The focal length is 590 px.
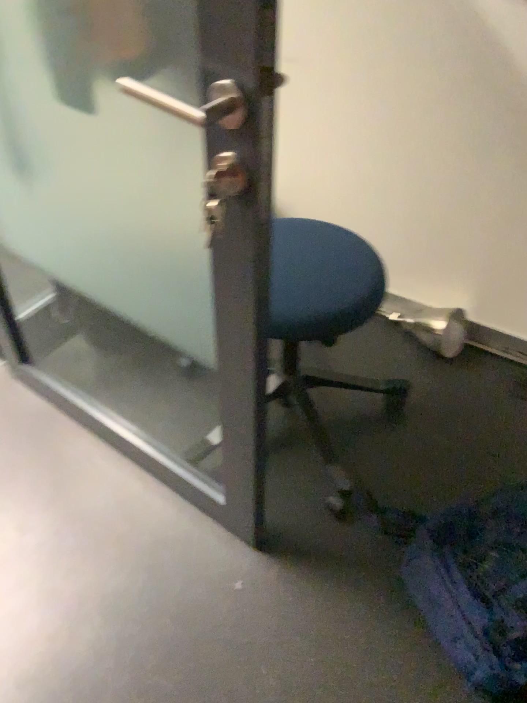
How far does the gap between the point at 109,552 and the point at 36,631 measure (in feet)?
0.70

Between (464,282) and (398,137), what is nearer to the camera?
(398,137)

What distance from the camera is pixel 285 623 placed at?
1.25 metres

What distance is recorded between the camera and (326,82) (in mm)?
1675

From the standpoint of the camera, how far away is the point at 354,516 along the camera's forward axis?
4.68ft

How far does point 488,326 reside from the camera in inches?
72.3

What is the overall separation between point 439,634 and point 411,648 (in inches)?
3.0

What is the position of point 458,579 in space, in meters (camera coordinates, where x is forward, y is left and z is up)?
(1.15, -0.38, -0.46)

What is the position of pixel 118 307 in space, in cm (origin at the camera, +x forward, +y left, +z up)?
(123, 30, 8)

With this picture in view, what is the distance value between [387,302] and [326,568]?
0.95 meters

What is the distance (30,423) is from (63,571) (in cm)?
47

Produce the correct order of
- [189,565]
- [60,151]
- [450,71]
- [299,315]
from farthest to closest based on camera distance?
[450,71] → [189,565] → [299,315] → [60,151]

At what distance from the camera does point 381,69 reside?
5.13 ft

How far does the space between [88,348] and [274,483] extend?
0.76 meters

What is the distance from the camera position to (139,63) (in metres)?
0.81

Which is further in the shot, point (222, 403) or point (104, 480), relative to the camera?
point (104, 480)

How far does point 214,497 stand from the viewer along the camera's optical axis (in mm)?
1413

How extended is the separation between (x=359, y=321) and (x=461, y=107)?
0.70 meters

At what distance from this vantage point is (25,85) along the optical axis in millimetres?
1058

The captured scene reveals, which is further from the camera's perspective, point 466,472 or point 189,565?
point 466,472

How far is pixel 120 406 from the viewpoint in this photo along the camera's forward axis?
167cm

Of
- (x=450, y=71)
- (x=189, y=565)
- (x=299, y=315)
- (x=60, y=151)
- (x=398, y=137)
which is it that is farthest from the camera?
(x=398, y=137)

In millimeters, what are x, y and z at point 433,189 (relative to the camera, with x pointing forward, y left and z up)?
(1676, -489, 441)
